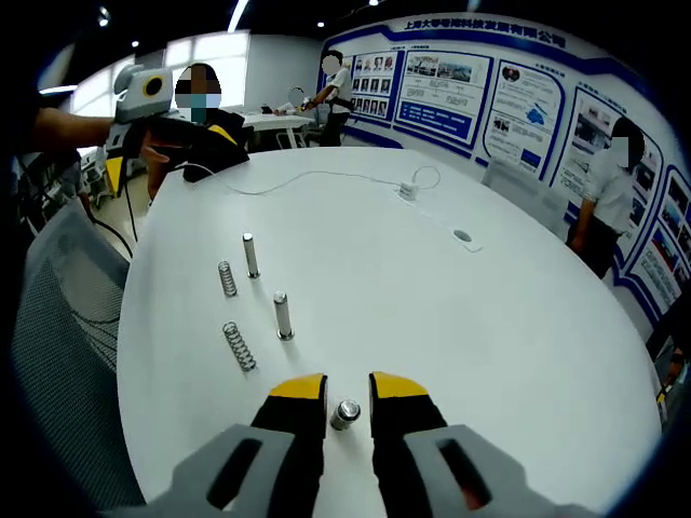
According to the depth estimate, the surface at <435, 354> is 0.218 m from the camera.
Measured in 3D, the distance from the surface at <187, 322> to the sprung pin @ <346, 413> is 0.198 m.
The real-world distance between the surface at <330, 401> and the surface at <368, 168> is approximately 0.658 m.
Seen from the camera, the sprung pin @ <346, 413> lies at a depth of 0.116 m.
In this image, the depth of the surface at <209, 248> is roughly 0.296 m.
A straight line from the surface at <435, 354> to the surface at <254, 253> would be 0.231 m long.
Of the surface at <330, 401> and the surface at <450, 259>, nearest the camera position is the surface at <330, 401>.
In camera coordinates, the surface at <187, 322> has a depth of 0.201 m.
